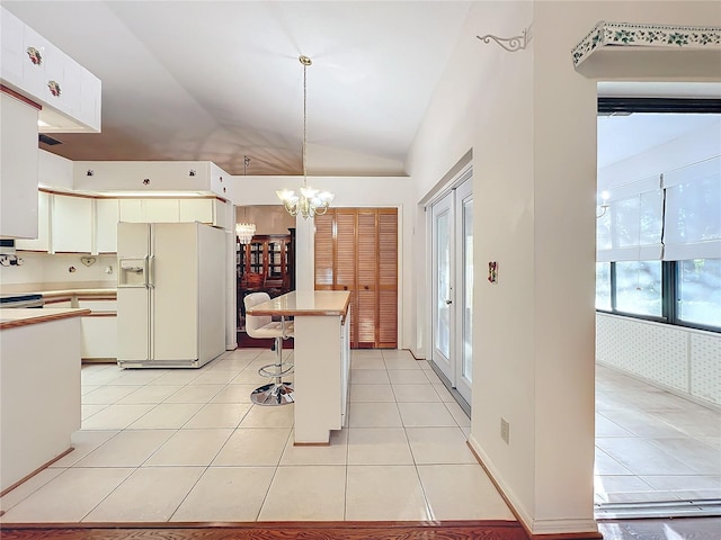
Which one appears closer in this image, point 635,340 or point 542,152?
point 542,152

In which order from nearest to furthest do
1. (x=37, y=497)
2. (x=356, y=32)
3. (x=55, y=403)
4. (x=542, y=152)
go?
(x=542, y=152) < (x=37, y=497) < (x=55, y=403) < (x=356, y=32)

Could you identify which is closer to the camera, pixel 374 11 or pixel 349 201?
pixel 374 11

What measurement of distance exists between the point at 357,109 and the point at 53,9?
2.80m

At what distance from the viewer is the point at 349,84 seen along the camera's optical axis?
3.43m

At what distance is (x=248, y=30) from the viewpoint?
2.85 meters

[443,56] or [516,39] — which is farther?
[443,56]

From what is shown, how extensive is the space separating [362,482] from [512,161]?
6.49 ft

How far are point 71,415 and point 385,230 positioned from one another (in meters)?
3.90

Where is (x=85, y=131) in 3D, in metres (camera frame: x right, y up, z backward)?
(-2.01, 1.02, -2.42)

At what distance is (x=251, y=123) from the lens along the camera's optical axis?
5.08 m

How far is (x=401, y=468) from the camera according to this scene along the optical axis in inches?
81.5

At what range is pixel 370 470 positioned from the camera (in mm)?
2051

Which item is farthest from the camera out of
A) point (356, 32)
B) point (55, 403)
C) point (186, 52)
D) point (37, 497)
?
point (186, 52)

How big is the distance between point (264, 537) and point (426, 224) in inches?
152

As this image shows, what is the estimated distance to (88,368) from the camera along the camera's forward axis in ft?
13.7

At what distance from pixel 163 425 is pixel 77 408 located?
595 mm

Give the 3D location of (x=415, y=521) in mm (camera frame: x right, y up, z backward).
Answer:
(269, -1239, -1634)

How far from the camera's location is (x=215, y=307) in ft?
15.2

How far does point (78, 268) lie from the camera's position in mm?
4641

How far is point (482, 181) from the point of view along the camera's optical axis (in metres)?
2.14

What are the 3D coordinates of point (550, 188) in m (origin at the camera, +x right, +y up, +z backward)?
(0.87, 0.38, -1.53)

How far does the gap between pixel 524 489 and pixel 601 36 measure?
2057 mm
